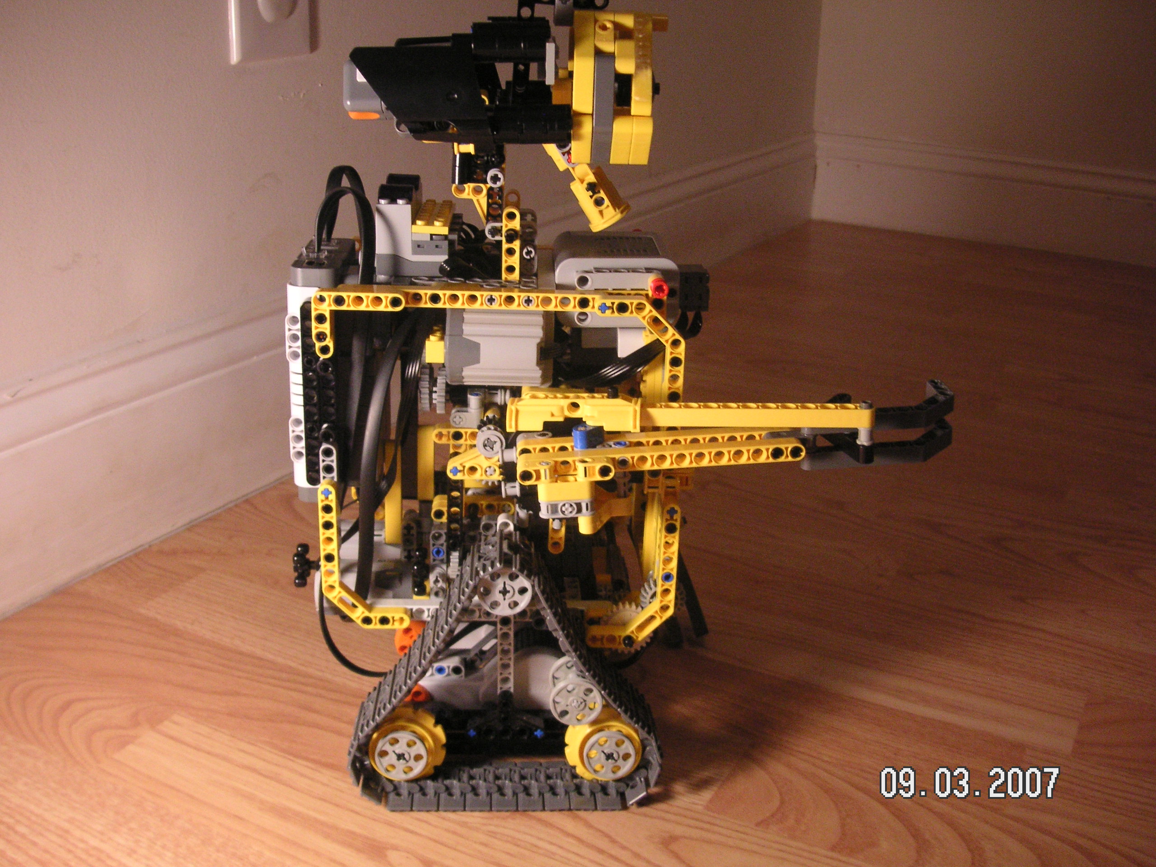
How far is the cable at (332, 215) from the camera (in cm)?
58.6
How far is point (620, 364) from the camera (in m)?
0.571
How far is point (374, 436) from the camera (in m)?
0.563
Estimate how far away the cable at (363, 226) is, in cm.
55.8
